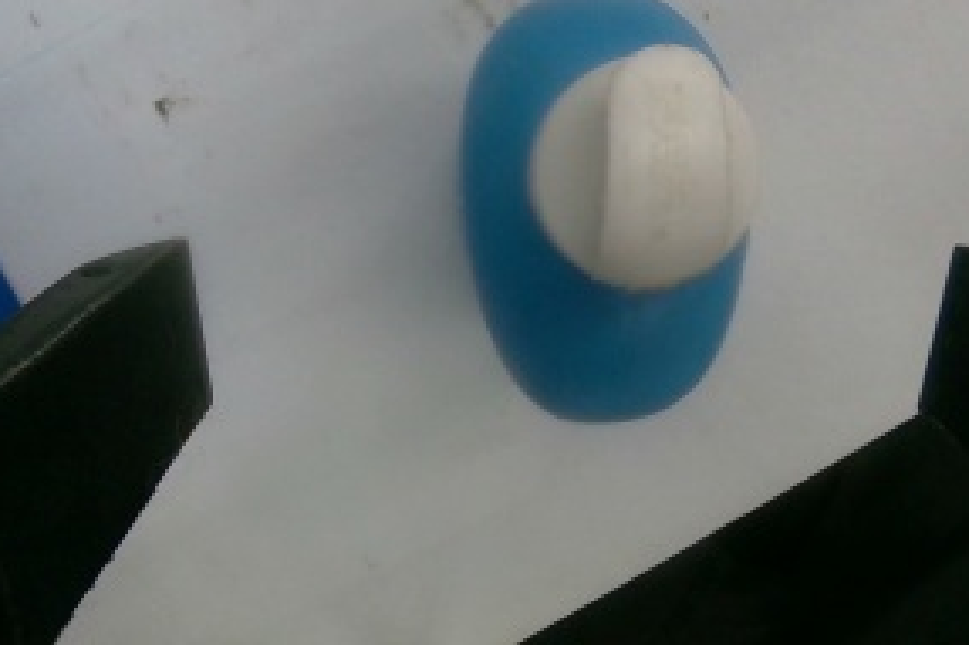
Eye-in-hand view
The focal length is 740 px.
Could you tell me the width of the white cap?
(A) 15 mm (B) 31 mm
B
